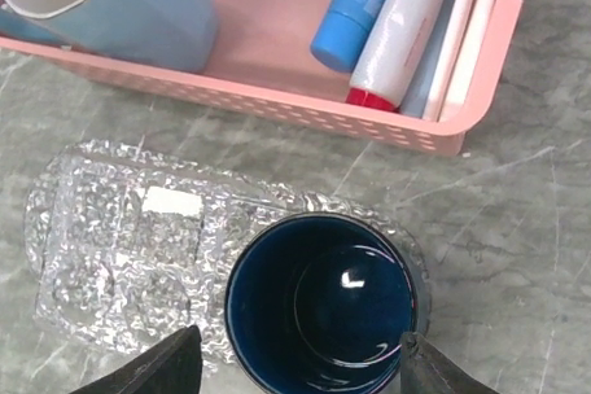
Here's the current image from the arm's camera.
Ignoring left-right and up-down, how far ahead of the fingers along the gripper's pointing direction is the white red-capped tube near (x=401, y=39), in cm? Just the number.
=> 20.9
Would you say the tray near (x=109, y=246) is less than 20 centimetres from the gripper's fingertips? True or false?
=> true
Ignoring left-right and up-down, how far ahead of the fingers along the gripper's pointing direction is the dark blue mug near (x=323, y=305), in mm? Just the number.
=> 115
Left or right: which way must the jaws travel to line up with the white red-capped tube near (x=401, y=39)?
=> right
